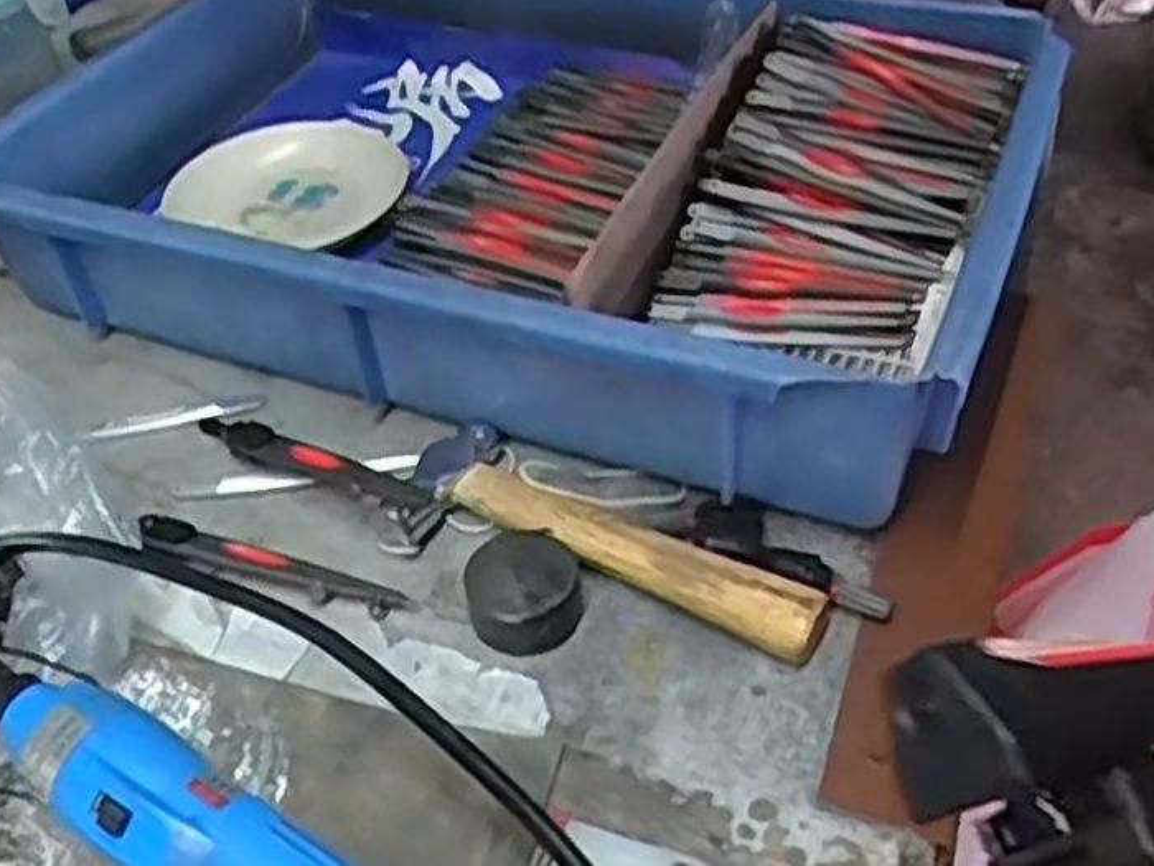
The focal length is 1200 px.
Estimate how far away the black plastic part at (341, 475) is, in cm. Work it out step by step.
Edges: (206, 419), (423, 548)
Physical size across the view ≈ 9.7 cm
Size in the image = √((423 − 206)² + (548 − 419)²) = 252 px
Distance from the camera = focal length × physical size / size in the image = 1200 × 9.7 / 252 = 46.2 cm
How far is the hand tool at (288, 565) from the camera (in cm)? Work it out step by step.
Edges: (139, 519), (410, 607)
Physical size across the view ≈ 10.3 cm
Size in the image = √((410 − 139)² + (607 − 519)²) = 285 px
Distance from the camera = focal length × physical size / size in the image = 1200 × 10.3 / 285 = 43.4 cm
